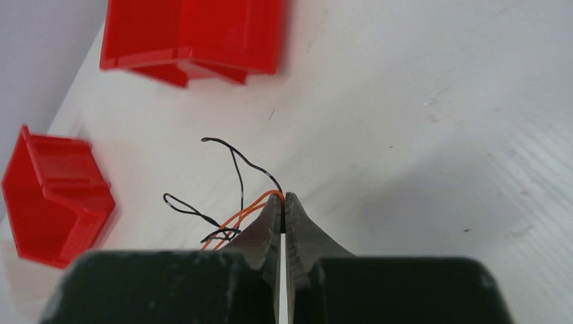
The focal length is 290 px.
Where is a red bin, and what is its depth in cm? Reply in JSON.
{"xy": [58, 198], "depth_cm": 34.9}
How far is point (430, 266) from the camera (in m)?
0.032
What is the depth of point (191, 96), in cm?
33.2
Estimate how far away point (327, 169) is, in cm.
23.4
